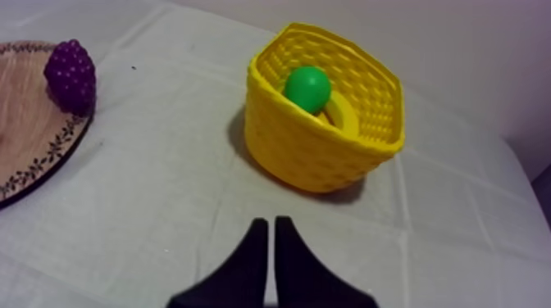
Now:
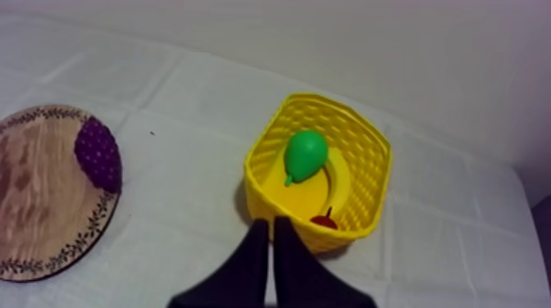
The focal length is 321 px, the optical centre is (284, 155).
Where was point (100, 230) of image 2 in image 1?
[62, 155]
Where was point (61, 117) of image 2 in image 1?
[34, 51]
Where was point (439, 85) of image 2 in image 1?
[432, 47]
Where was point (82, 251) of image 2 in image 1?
[35, 178]
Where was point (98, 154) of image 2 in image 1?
[72, 69]
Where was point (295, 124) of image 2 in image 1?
[293, 62]
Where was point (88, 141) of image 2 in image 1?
[62, 57]
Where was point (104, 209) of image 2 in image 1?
[70, 133]
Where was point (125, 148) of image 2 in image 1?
[101, 80]
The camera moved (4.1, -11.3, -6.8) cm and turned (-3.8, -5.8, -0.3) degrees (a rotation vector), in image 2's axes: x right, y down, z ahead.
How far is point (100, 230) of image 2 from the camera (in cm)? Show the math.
Match in image 1: (62, 155)
Lens distortion: too large to triangulate
Depth ≈ 34.5 cm
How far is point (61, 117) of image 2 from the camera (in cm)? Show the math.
Match in image 1: (34, 51)
Lens distortion: too large to triangulate
Depth ≈ 42.9 cm
